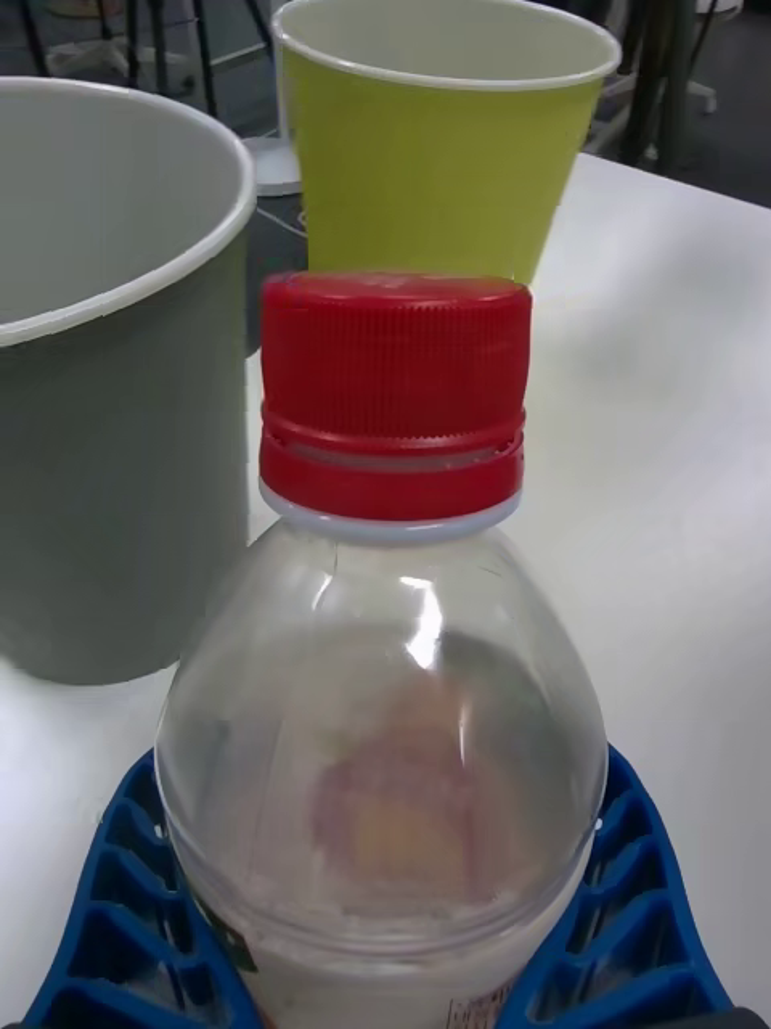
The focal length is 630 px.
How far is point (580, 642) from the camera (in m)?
0.371
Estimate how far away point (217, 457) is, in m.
0.271
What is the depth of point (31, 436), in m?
0.192
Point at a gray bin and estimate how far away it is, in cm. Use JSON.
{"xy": [124, 348], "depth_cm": 18.8}
